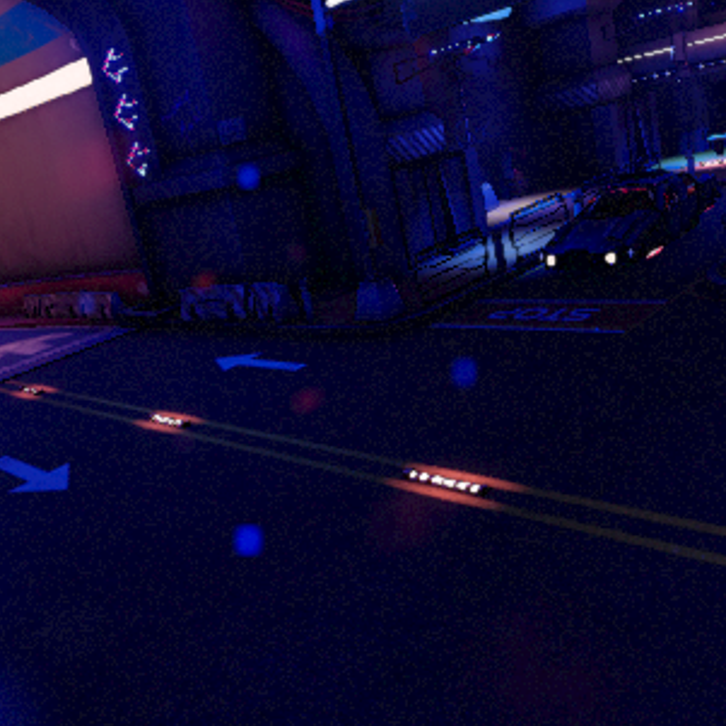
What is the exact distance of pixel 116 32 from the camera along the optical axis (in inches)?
829

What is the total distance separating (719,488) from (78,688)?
6.86m

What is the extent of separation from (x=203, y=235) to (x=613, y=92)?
62.1ft

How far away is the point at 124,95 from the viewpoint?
22352 mm

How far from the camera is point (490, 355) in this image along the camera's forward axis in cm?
1435

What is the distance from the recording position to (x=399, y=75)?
2263 cm

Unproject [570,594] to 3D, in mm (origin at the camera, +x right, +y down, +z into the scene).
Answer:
(1808, 2084, 7486)

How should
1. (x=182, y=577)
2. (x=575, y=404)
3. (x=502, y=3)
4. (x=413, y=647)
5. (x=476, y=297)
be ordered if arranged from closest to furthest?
(x=413, y=647) < (x=182, y=577) < (x=575, y=404) < (x=502, y=3) < (x=476, y=297)

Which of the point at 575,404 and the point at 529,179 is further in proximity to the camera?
the point at 529,179

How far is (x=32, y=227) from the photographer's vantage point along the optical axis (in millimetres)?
28878

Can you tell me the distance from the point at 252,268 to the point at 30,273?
1381 centimetres

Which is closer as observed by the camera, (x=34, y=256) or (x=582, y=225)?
(x=582, y=225)

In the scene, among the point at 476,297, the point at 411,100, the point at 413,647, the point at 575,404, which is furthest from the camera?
the point at 411,100

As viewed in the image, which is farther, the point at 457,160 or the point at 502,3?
the point at 457,160

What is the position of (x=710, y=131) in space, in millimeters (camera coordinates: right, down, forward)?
(13675, -9472, 33345)

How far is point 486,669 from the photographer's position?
6.70 m

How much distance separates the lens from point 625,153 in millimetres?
31803

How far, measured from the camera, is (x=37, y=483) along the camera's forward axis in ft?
40.4

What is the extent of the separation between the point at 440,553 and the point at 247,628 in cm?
218

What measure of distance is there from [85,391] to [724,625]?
14046mm

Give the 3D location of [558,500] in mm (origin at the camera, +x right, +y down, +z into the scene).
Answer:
(2089, 1507, 9125)

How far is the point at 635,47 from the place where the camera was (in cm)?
3297

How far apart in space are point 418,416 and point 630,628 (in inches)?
222
